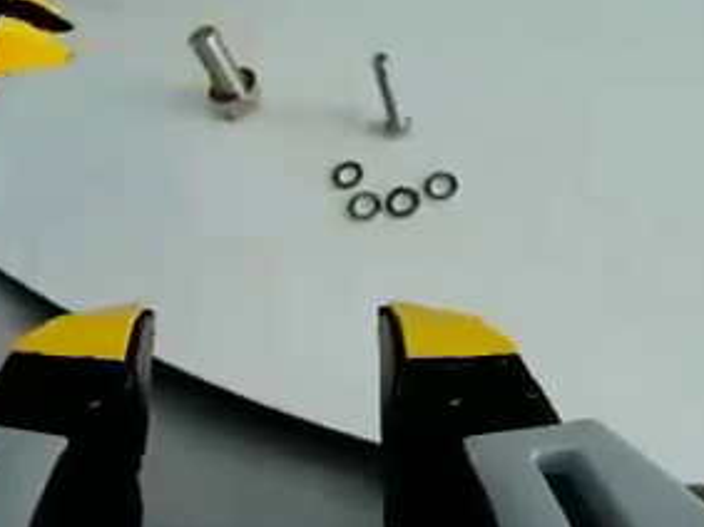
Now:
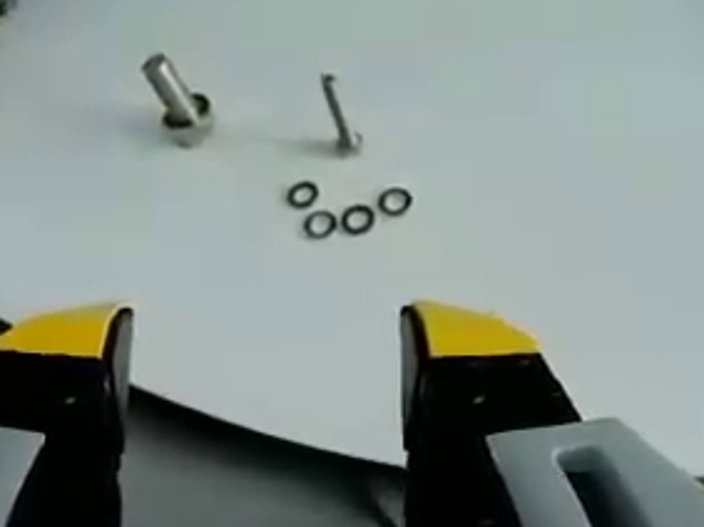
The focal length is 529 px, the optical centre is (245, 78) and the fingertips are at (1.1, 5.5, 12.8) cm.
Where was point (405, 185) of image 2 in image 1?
[451, 169]
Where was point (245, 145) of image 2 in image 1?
[290, 121]
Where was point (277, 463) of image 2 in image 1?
[311, 450]
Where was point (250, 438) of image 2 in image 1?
[287, 423]
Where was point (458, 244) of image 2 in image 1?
[500, 234]
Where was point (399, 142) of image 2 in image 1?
[445, 126]
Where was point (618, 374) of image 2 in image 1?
[641, 379]
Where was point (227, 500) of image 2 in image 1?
[260, 486]
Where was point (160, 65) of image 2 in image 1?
[208, 37]
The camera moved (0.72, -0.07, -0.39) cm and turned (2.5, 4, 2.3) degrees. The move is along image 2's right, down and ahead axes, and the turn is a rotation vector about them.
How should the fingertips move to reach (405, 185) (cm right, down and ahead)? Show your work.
Same point in image 1: (451, 169)
Lens distortion: too large to triangulate
Depth ~ 28.2 cm
Right of the camera ~ 9.0 cm
Down from the camera ~ 6.0 cm
From the fingertips = (right, down, depth) - fingertips = (9.0, 6.0, 28.2) - (1.1, 5.5, 12.8) = (7.9, 0.5, 15.4) cm
Between the fingers? no
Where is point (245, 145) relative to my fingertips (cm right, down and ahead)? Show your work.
Same point in image 1: (290, 121)
Lens distortion: too large to triangulate
Depth ~ 34.8 cm
Right of the camera = (x - centre x) * depth / focal length = (245 - 245) * 34.8 / 529 = 0.0 cm
Down from the camera = (y - centre y) * depth / focal length = (145 - 78) * 34.8 / 529 = 4.4 cm
From the fingertips = (right, down, depth) - fingertips = (0.0, 4.4, 34.8) - (1.1, 5.5, 12.8) = (-1.1, -1.1, 22.0) cm
Between the fingers? no
